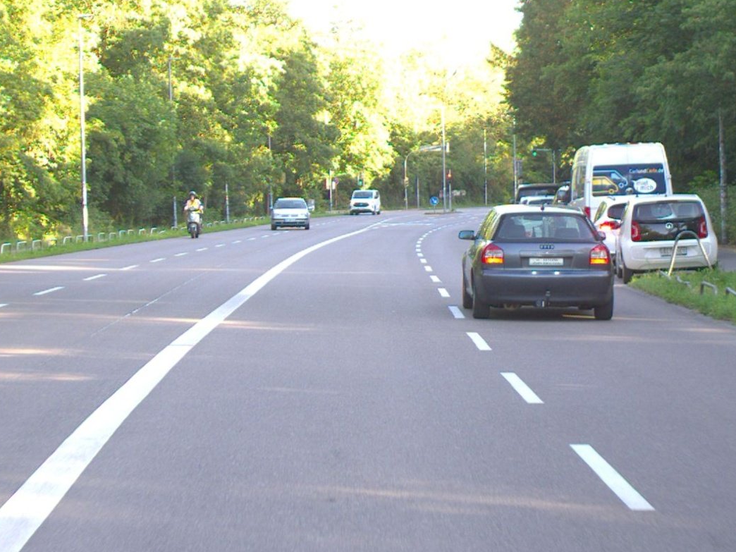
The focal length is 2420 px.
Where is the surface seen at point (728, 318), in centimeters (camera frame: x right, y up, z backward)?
(441, -51, -2966)

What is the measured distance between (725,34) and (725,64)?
4801mm

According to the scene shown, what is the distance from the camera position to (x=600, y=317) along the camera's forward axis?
2966 centimetres

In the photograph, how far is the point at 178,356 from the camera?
865 inches

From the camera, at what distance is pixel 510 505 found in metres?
12.0

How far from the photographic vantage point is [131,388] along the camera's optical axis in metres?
18.4

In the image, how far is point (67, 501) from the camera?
39.0 ft

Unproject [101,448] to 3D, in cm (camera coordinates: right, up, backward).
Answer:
(-157, -101, -1424)

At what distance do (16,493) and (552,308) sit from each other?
16.8 m

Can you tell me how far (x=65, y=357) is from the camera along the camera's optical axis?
21551 mm

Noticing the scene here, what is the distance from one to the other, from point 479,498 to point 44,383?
7.33 metres

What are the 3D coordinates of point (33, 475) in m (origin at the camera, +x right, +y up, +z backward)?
(-1.79, -1.06, -12.93)

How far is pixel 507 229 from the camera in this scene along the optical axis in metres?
28.1

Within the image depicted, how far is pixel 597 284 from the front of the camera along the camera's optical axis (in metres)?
28.1

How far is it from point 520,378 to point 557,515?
8557 millimetres

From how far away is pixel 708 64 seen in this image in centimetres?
5201
